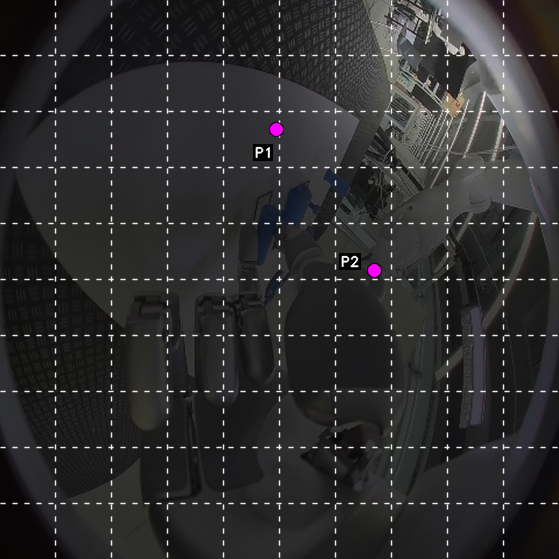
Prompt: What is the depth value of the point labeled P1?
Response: That's 96 mm.

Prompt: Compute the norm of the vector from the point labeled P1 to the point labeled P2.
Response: My estimate is 333 mm.

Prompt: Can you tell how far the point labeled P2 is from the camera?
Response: Estimated at 322 mm.

